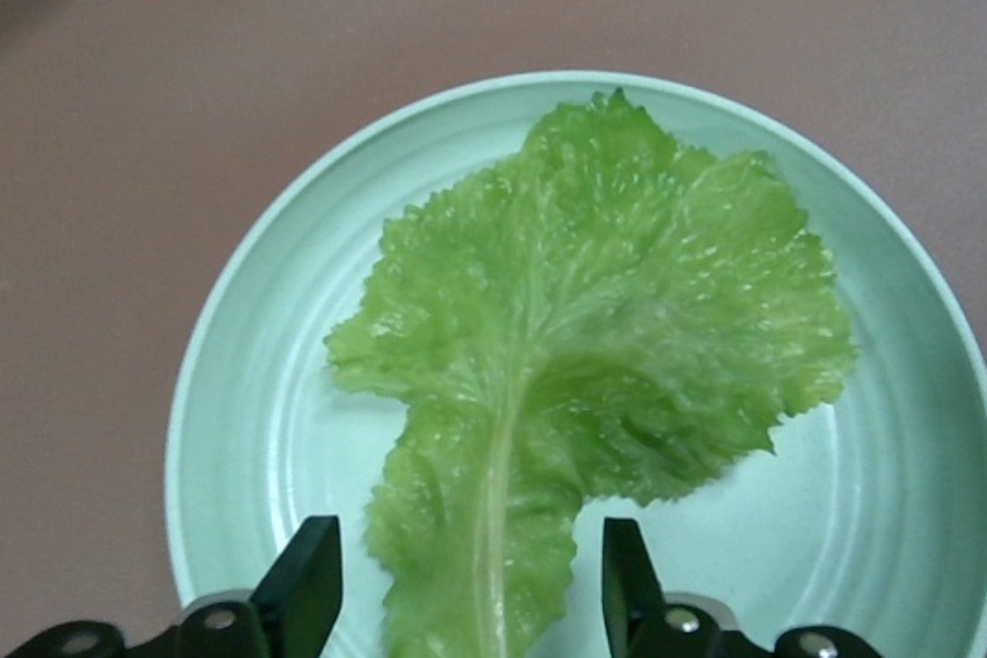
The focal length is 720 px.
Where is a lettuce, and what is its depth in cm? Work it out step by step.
Position in the image: (601, 318)
Opposite edges: (374, 555), (761, 155)
Span in pixels = sqrt((761 - 374)^2 + (555 - 155)^2) = 557 px
Physical span ≈ 14.4 cm
Depth = focal length * physical span / span in pixels = 720 * 14.4 / 557 = 18.6 cm
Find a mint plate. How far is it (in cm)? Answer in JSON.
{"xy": [270, 409], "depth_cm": 18.6}
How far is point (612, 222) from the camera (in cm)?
19.4
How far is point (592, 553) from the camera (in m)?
0.18
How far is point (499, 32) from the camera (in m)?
0.24
